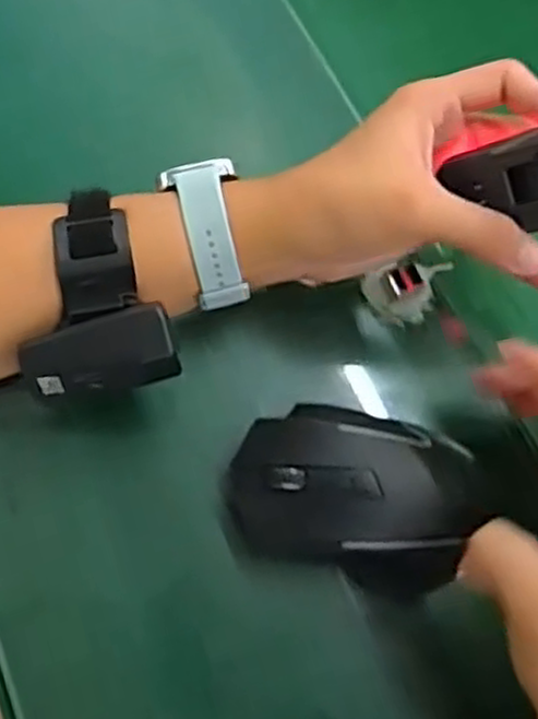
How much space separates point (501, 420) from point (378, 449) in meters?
0.100

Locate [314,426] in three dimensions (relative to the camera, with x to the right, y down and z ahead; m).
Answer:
(0.018, 0.028, 0.385)

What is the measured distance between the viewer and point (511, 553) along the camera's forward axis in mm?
326

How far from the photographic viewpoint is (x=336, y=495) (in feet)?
1.214

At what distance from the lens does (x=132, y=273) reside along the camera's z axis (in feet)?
1.205

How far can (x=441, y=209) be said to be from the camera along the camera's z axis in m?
0.345

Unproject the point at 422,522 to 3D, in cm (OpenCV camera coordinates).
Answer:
(6.2, 6.5, 36.9)

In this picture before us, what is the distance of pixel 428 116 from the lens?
363 millimetres

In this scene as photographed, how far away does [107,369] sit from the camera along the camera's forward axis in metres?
0.351

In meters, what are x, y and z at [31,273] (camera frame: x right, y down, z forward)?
(-0.113, -0.041, 0.365)

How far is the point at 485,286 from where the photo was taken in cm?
49.2

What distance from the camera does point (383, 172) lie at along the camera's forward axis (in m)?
0.351

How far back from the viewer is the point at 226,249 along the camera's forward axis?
1.233ft

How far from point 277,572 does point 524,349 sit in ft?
0.520
